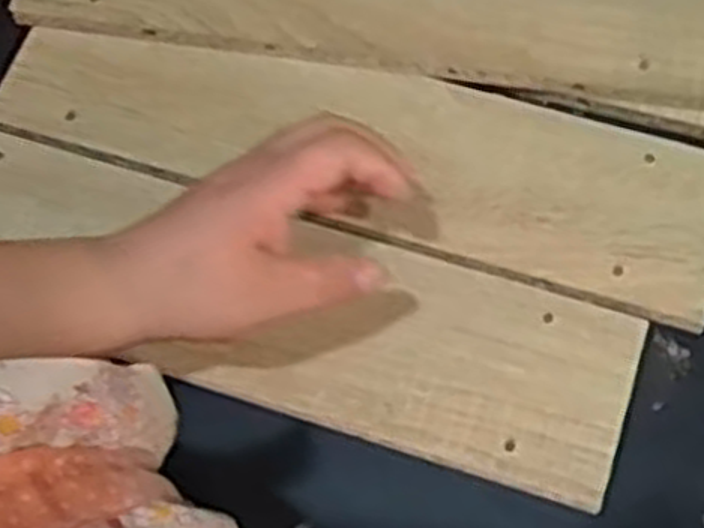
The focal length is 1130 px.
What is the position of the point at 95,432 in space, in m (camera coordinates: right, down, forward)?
(-0.074, 0.049, 0.333)

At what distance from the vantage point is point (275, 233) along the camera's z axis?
452mm

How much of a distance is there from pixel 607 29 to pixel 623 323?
0.157 metres

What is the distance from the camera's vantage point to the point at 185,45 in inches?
23.88

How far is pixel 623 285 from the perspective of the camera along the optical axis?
1.739ft

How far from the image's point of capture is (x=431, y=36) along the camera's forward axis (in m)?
0.588

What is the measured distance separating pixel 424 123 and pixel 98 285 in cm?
20.2

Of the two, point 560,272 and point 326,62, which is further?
point 326,62

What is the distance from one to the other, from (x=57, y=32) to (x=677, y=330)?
0.361 m

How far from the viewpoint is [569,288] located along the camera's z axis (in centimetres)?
53.2

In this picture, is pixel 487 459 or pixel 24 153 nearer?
pixel 487 459

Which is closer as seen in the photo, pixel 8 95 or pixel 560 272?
pixel 560 272

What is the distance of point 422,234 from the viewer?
0.553 m

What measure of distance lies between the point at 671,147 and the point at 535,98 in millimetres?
74

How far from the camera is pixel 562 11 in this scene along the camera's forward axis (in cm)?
58.1

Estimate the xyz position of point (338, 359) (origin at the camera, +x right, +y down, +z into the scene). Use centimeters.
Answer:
(-0.6, 4.4, 52.7)

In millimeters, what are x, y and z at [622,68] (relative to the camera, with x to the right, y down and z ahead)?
(137, -99, 565)

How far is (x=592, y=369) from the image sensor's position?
0.513 meters

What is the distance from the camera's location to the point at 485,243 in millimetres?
546

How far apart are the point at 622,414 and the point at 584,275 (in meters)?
0.069

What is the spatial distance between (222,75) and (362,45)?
0.247 ft
